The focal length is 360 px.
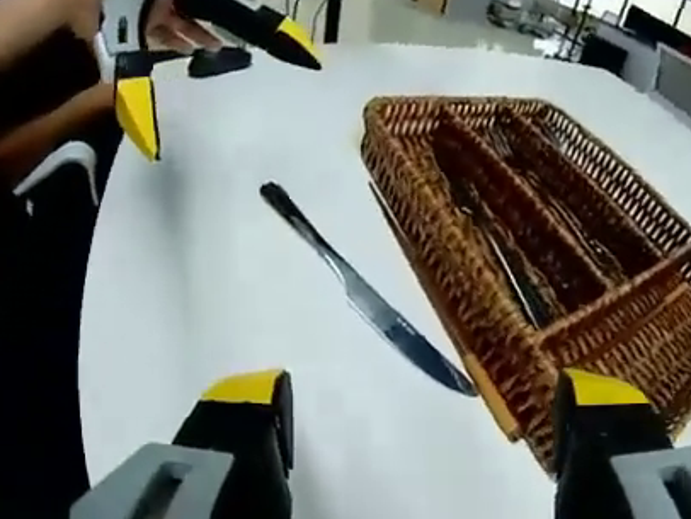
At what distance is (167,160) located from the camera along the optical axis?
317mm

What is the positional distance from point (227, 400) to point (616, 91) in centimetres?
100.7

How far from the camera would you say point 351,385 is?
197 millimetres

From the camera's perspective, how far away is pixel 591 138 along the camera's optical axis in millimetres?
319

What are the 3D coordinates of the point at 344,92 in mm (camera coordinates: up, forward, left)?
(212, 429, 7)

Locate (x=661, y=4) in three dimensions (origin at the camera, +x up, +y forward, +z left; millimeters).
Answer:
(3243, 2349, -3913)

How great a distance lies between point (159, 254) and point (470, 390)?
0.231 metres

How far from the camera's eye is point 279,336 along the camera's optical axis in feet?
0.703

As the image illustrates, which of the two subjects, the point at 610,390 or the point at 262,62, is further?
the point at 262,62

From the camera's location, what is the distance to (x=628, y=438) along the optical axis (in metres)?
0.057

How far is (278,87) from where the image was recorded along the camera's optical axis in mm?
430

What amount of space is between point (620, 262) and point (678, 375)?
4.53 inches

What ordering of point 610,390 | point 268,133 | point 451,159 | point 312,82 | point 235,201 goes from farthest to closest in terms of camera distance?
point 312,82 > point 268,133 > point 451,159 > point 235,201 > point 610,390

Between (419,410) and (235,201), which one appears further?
(235,201)

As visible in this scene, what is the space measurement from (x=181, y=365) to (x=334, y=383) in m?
0.093

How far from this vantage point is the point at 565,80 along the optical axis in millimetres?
604

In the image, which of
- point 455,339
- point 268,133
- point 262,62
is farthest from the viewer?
point 262,62

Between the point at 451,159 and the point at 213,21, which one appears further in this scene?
the point at 451,159

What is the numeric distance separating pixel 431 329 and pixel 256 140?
0.824 ft

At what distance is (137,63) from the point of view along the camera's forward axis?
0.161 meters

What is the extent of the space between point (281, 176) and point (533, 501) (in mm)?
307

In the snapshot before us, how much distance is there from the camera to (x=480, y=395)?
191mm

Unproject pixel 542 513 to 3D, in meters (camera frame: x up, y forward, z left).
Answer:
(-0.147, 0.141, -0.096)
